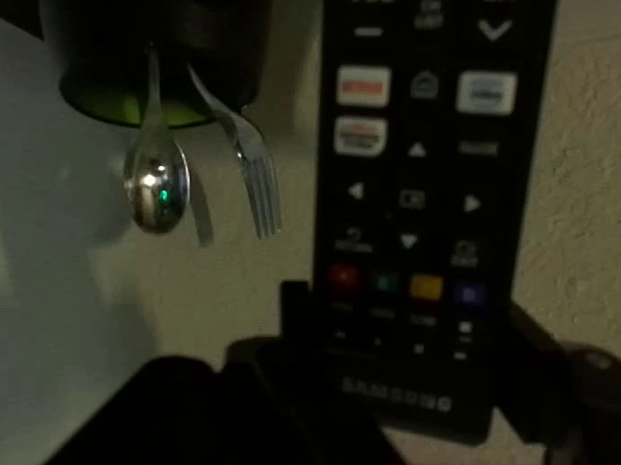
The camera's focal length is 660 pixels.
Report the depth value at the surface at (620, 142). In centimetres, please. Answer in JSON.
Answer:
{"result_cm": 29.8}
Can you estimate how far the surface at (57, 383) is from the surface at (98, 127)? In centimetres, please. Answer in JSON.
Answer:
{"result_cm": 17.2}
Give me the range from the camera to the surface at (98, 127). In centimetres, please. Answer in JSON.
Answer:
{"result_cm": 42.9}
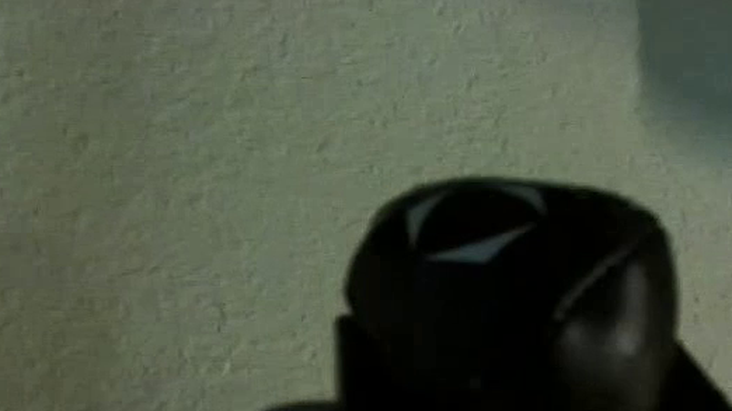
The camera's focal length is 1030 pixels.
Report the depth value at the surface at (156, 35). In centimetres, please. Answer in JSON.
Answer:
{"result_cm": 39.7}
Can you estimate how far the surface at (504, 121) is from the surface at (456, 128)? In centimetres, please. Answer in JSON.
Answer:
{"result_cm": 2.4}
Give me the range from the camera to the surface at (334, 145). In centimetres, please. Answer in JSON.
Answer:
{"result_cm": 40.3}
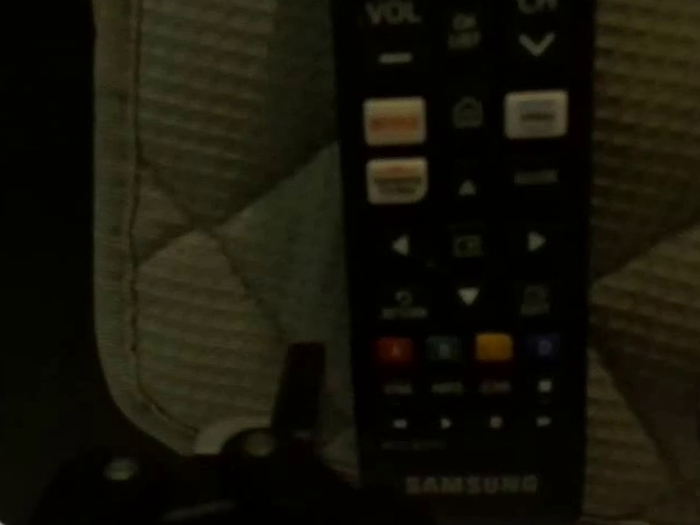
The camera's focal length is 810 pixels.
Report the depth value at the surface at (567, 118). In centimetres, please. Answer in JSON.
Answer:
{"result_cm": 13.4}
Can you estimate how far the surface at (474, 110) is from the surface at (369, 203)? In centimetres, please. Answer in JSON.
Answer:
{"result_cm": 2.4}
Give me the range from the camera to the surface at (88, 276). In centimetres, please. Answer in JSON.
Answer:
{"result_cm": 19.1}
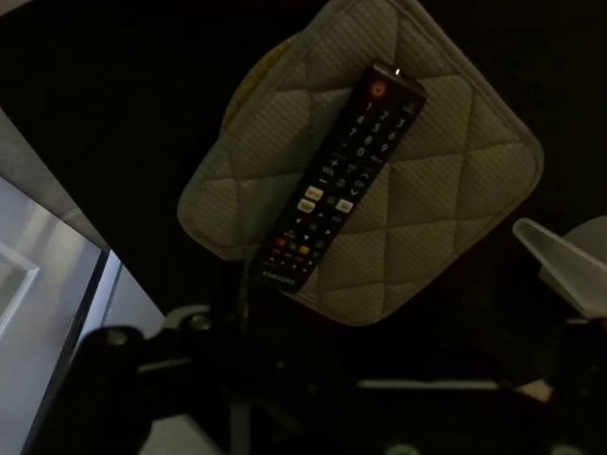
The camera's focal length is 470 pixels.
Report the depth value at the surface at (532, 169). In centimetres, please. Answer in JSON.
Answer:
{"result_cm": 34.2}
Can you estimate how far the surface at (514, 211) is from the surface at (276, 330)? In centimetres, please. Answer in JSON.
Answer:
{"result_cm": 21.4}
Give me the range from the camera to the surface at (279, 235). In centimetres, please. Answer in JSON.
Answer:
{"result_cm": 30.9}
